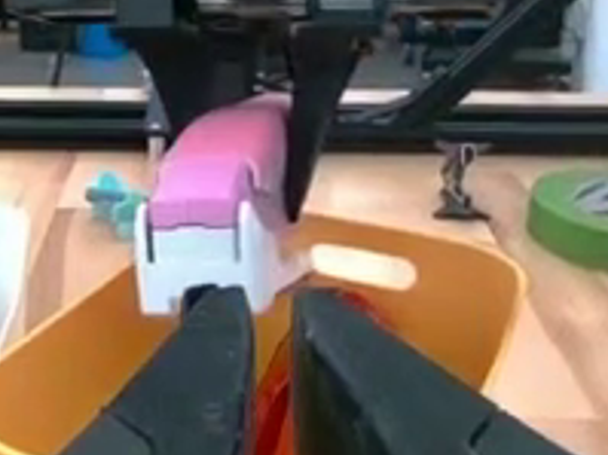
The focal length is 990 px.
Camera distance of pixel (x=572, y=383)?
That's 48.1 cm.
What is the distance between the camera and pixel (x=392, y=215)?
66.2 cm from the camera.
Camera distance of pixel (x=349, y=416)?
Looks like 8.1 cm.
